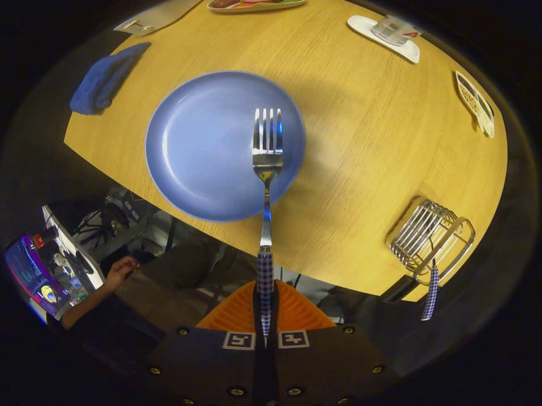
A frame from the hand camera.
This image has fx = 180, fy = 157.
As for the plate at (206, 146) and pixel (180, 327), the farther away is the plate at (206, 146).
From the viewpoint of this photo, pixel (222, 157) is twenty-two centimetres away.
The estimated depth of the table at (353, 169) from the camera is twenty-two centimetres.
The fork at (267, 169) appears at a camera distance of seventeen centimetres.
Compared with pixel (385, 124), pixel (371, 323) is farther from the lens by fifty-four centimetres.
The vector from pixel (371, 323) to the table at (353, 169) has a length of one hundred ten centimetres.
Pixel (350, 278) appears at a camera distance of twenty-seven centimetres.
